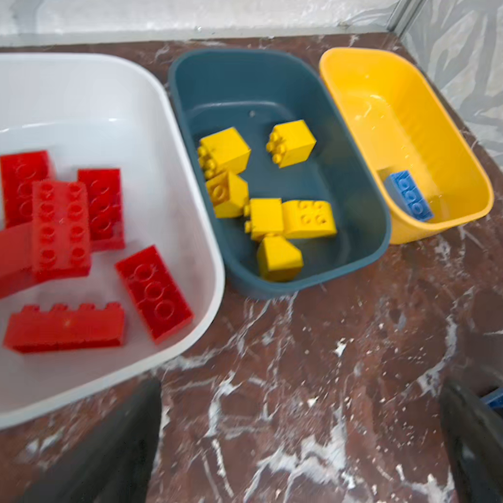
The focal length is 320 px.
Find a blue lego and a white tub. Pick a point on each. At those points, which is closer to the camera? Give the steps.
Blue lego: pixel (402, 188), depth ≈ 38.8 cm
White tub: pixel (84, 107), depth ≈ 29.9 cm
Depths: 29.9 < 38.8
Closer to the camera: white tub
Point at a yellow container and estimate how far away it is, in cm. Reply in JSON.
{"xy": [402, 126], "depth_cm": 47.3}
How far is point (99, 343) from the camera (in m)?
0.218
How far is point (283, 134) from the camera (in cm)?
35.2
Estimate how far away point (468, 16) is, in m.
0.566
